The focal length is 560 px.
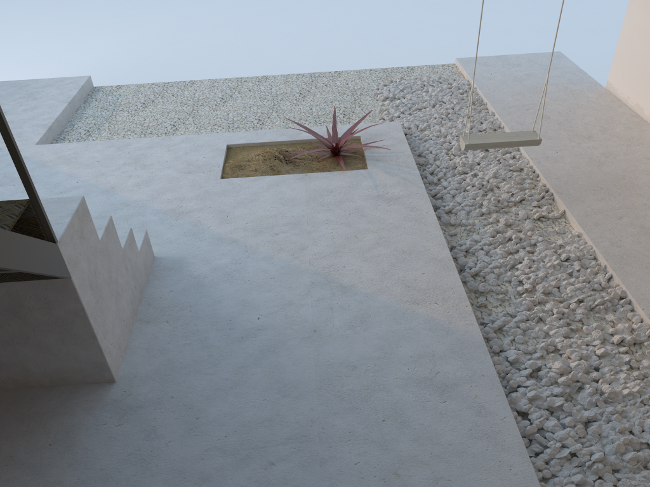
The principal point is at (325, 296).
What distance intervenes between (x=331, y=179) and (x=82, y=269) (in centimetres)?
198

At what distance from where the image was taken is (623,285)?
2877 millimetres

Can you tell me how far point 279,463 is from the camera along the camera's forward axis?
2091mm

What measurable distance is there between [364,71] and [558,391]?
433cm

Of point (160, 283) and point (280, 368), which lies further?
point (160, 283)

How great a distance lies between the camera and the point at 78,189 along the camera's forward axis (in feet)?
12.5

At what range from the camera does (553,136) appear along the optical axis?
4.24 metres

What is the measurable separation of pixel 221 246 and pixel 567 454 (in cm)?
206

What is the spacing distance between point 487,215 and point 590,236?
62cm

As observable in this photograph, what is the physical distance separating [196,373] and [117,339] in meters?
0.39

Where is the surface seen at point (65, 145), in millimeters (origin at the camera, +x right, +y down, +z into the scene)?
(-2024, -1179, 4373)

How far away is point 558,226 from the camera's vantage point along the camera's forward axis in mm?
3405

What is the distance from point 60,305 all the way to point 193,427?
2.29ft

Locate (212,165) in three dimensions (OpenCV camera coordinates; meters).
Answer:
(-0.80, -0.93, 3.99)

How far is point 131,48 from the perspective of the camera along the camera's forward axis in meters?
8.94

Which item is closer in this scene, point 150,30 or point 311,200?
point 311,200

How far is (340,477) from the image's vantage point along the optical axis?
6.68ft

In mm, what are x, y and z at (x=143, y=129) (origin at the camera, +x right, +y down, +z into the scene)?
(-1566, -1437, 4826)

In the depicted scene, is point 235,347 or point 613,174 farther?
point 613,174

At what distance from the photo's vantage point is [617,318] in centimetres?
277

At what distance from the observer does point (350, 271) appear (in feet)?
9.75

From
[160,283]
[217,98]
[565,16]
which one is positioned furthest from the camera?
[565,16]

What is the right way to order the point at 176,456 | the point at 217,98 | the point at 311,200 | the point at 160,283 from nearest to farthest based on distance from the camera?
the point at 176,456 → the point at 160,283 → the point at 311,200 → the point at 217,98
